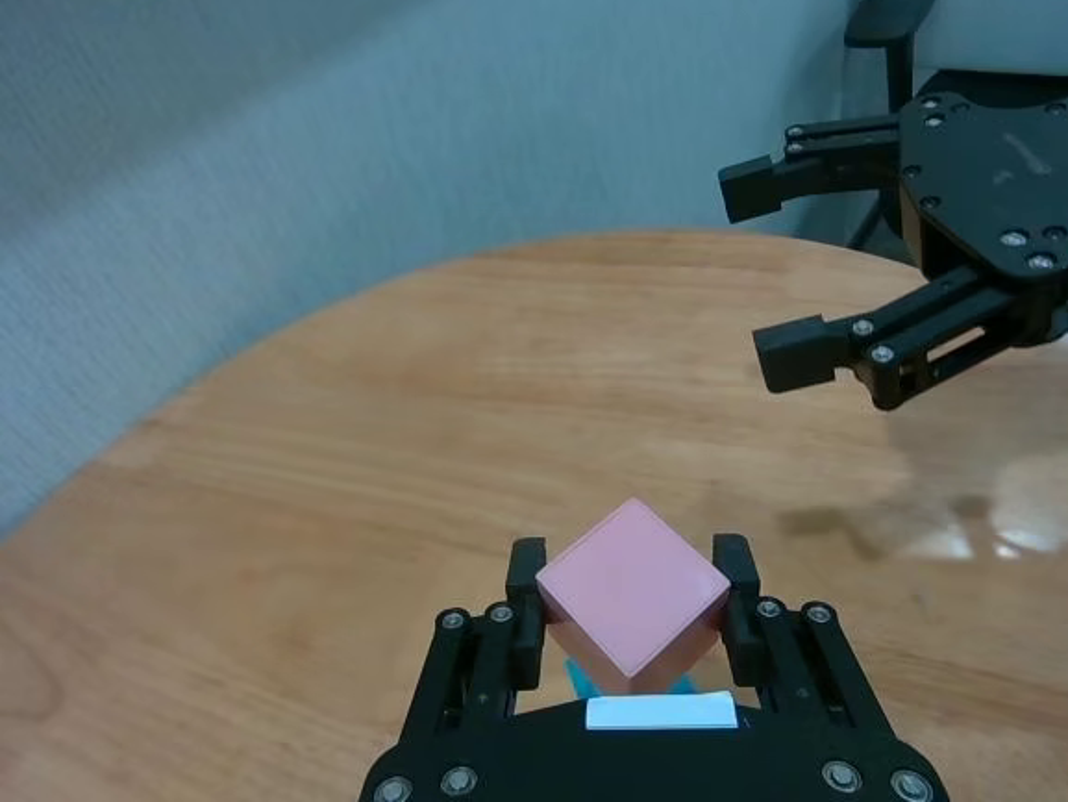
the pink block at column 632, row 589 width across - 3.7 cm.
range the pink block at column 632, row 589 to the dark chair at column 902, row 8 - 107.4 cm.
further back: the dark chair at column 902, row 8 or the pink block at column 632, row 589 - The dark chair.
